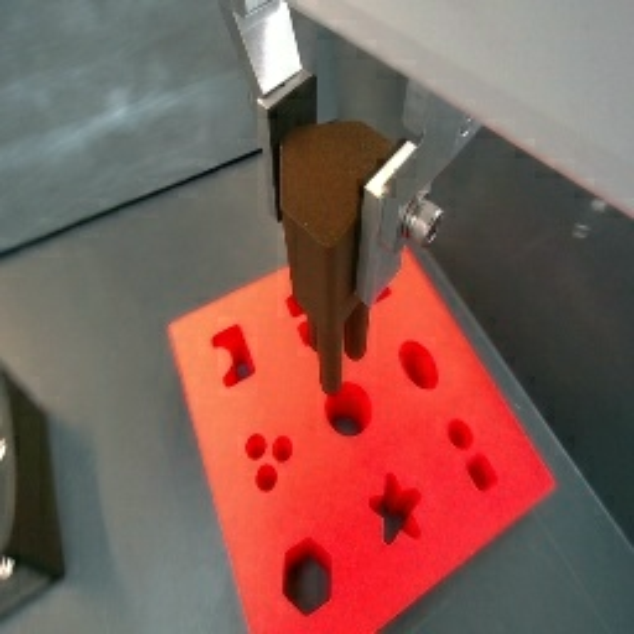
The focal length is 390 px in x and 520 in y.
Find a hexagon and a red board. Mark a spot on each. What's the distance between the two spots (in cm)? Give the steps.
Hexagon: at (308, 565), depth: about 29.5 cm
Red board: at (429, 451), depth: about 28.9 cm
Offset in the image plane: about 11.3 cm
Depth offset = 29.5 - 28.9 = 0.6 cm
Total distance = sqrt(offset in the image plane^2 + depth offset^2) = sqrt(11.3^2 + 0.6^2) = 11.3 cm
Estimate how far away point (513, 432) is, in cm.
29.8
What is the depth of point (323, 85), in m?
0.524
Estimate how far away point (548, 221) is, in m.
0.303
